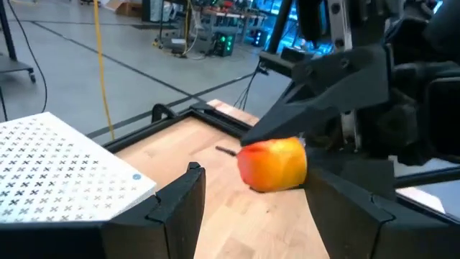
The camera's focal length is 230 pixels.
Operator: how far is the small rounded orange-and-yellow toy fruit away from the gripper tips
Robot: ~0.6 inches.
